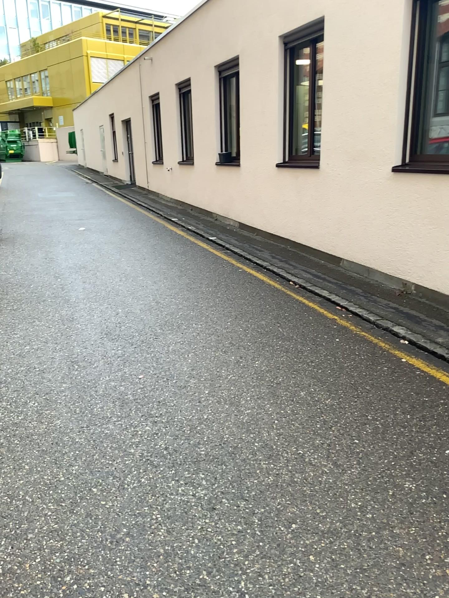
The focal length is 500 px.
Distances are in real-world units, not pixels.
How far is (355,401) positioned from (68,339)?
2.29 m

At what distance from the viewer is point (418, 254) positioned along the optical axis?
4898 mm

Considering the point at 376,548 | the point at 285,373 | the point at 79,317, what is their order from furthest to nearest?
the point at 79,317
the point at 285,373
the point at 376,548

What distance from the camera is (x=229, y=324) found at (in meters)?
4.40

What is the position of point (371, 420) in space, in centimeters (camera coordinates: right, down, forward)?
(86, 75, 289)

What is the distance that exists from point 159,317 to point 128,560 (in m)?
2.75

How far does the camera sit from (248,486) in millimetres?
2322

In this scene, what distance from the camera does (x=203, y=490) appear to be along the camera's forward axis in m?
2.29

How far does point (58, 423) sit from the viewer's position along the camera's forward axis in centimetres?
282

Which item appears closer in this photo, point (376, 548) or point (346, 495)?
point (376, 548)

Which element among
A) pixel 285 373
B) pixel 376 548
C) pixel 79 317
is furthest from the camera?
pixel 79 317

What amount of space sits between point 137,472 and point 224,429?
567mm

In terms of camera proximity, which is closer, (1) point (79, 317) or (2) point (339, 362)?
(2) point (339, 362)

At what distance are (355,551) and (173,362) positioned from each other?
1.96 meters

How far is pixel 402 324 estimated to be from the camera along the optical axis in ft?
14.4

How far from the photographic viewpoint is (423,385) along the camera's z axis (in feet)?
10.9

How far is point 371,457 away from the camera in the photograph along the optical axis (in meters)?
2.55

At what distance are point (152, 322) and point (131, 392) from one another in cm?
128

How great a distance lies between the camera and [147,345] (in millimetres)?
3912

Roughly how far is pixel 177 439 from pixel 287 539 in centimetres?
87

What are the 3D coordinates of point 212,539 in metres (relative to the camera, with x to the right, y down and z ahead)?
(-0.04, 1.00, 2.00)

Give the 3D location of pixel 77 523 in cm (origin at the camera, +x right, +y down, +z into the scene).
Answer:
(-61, 97, 208)
